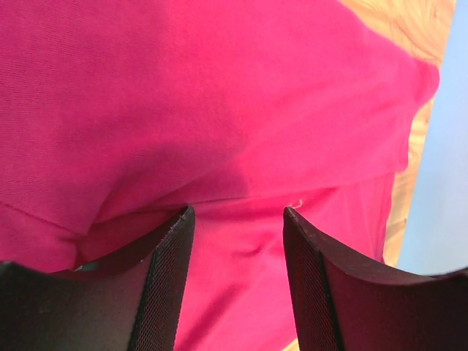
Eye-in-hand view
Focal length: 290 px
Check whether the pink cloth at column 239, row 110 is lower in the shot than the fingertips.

Nope.

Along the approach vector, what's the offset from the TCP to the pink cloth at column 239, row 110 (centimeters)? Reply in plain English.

The remaining forward travel before the fingers are even with the pink cloth at column 239, row 110 is 4 centimeters.

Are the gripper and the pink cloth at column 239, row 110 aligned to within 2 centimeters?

Nope.

